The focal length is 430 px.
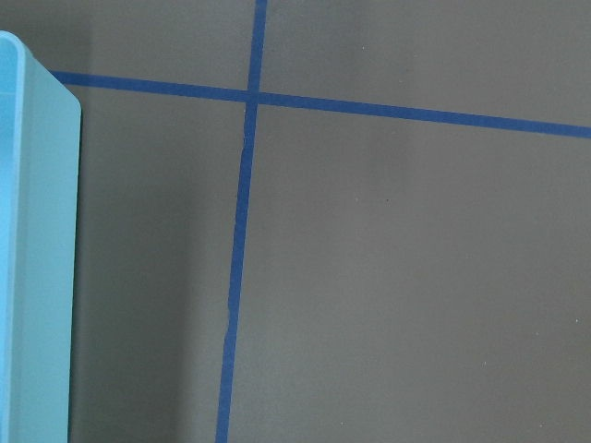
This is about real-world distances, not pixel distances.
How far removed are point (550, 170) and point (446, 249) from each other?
125 millimetres

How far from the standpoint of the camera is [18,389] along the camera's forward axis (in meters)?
0.274

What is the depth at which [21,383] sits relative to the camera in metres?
0.277

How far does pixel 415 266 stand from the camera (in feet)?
1.283

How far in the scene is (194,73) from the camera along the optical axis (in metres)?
0.375

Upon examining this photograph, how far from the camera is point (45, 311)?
1.020 ft

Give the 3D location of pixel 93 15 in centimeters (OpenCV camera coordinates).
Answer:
(-17.5, -17.8, 36.8)

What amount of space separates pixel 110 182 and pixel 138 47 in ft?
0.394

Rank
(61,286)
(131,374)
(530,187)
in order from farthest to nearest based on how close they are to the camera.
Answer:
1. (530,187)
2. (131,374)
3. (61,286)

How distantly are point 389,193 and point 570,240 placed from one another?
180 millimetres

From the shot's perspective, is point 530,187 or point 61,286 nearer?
point 61,286

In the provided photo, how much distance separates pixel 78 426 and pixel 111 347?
0.247ft

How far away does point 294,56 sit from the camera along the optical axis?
1.250ft

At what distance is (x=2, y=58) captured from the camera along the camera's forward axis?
29.0 centimetres

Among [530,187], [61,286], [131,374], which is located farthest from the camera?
[530,187]

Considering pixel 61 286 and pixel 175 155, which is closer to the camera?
pixel 61 286

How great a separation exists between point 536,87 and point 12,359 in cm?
47.3

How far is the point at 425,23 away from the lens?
1.276 ft

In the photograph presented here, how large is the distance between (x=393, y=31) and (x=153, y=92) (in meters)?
0.222

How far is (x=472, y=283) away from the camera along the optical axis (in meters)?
0.395

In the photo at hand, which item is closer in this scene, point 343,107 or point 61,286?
point 61,286

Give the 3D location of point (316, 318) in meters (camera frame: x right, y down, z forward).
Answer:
(0.019, 0.090, 0.385)

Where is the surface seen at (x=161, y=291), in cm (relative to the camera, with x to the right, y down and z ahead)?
(-11.8, 6.3, 37.5)
